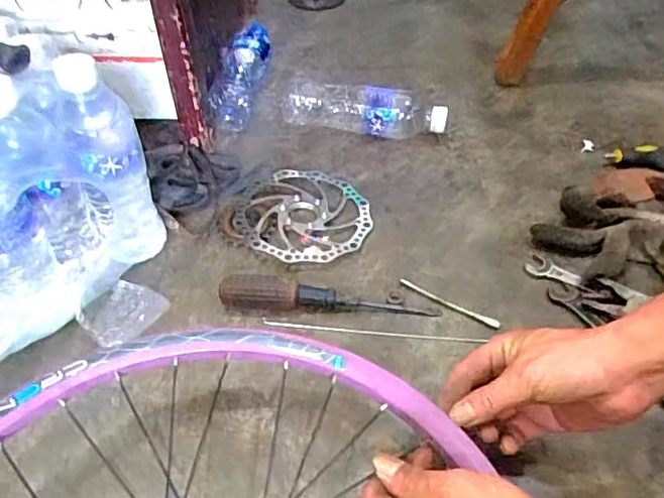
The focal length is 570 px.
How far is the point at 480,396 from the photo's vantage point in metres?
0.41

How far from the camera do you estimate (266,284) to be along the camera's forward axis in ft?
1.79

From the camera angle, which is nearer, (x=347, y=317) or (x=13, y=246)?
(x=13, y=246)

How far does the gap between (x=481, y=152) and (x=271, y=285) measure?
353 mm

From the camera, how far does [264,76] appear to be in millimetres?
840

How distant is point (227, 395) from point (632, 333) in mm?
325

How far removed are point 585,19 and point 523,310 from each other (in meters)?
0.66

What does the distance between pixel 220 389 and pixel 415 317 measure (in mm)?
196

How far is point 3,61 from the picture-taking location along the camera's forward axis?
0.46 meters

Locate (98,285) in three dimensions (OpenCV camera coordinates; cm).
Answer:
(-23.3, 3.7, 56.9)

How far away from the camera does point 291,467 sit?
461mm

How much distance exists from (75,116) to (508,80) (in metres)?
0.62

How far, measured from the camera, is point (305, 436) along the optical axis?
47.6 cm

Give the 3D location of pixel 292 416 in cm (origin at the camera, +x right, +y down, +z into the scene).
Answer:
(-3.4, 14.4, 48.8)

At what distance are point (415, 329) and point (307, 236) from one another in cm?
15.8

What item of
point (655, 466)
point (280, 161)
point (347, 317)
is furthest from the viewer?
point (280, 161)

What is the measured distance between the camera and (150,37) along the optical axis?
2.222 ft

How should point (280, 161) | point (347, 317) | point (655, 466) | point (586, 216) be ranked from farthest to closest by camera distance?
point (280, 161), point (586, 216), point (347, 317), point (655, 466)

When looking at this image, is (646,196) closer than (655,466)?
No

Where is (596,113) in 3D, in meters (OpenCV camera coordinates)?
(0.373, -0.191, 0.804)

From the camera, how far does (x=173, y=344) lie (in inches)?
17.31

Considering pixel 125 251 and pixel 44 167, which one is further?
pixel 125 251

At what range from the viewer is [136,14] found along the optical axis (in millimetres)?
657
